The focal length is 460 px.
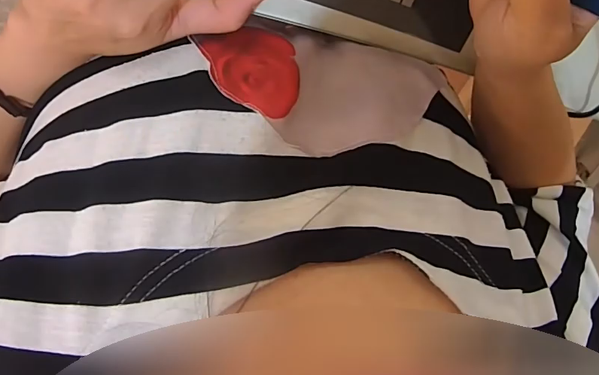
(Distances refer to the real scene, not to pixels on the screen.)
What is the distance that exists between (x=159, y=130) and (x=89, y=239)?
5.7cm

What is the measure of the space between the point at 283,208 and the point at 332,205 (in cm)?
2.2

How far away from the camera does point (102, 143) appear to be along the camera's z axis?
0.191 m

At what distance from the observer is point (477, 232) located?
0.741 feet

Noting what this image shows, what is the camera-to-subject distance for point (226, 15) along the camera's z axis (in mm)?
204

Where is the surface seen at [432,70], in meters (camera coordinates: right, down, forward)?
(0.078, -0.066, 0.254)

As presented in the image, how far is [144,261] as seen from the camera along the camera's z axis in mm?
176

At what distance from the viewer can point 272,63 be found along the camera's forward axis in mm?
223

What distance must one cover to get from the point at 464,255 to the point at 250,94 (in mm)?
131

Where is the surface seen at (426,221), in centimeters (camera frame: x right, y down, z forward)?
(6.1, 1.8, 21.7)

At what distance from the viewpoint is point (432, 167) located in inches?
9.11

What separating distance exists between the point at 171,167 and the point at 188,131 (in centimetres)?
1.8

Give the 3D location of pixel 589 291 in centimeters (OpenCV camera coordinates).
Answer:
(19.4, 7.7, 26.1)

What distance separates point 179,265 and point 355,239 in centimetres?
7.7

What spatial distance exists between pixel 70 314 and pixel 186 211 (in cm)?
6.5

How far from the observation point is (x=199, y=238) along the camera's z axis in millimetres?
189

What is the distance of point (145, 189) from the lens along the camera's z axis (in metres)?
0.187

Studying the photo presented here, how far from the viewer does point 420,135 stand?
0.229m
